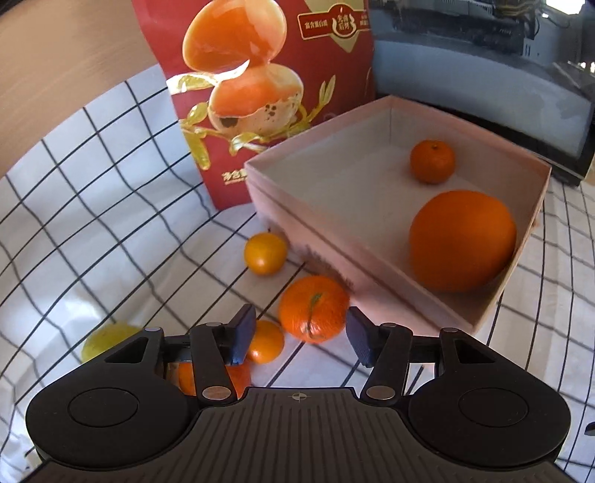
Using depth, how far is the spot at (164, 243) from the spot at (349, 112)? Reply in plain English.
About 21.5 cm, straight-line.
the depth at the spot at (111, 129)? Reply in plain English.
Around 19.8 cm.
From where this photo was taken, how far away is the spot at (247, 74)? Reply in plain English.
I'd estimate 19.3 cm.
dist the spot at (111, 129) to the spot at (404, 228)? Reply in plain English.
I get 28.1 cm.
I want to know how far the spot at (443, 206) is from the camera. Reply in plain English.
Close to 15.8 cm.
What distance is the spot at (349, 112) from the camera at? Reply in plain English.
Depth: 24.9 cm.
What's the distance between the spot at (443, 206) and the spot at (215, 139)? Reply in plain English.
Estimated: 19.2 cm.
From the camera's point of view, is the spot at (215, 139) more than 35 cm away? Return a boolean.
false
